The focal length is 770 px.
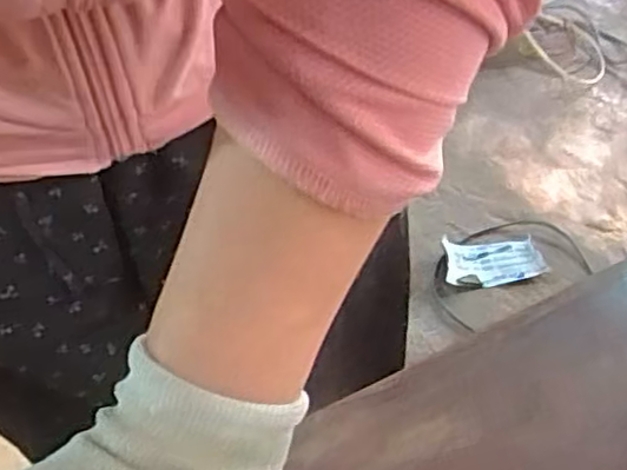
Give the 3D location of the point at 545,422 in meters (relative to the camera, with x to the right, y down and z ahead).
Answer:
(0.097, 0.078, 0.307)

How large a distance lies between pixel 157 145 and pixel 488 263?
106.2 centimetres

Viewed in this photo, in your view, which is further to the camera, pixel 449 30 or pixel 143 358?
pixel 143 358

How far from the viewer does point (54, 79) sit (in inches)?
13.66

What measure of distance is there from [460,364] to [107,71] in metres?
0.200

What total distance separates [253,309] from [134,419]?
0.057m

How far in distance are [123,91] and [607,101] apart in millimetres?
1674

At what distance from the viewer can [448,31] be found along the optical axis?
209 mm

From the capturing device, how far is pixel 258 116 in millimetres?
223

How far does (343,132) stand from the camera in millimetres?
217

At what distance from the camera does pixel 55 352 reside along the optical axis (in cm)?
49.3

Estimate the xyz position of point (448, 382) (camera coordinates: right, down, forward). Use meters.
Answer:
(0.058, 0.064, 0.323)

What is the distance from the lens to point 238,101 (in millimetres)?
227

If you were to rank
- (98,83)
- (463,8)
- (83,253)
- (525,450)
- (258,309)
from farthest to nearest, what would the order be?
1. (83,253)
2. (98,83)
3. (525,450)
4. (258,309)
5. (463,8)

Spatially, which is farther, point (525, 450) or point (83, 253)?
point (83, 253)

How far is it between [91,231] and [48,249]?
26 millimetres

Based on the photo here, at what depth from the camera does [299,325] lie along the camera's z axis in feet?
0.820

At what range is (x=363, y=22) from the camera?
204 mm

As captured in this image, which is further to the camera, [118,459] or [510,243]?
[510,243]

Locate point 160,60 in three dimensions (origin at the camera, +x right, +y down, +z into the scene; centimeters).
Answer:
(-6.7, -7.8, 36.2)

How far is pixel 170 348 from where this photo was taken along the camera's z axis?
257 mm

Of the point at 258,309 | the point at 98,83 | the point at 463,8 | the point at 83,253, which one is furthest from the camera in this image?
the point at 83,253

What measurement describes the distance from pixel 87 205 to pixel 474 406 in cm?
26.2
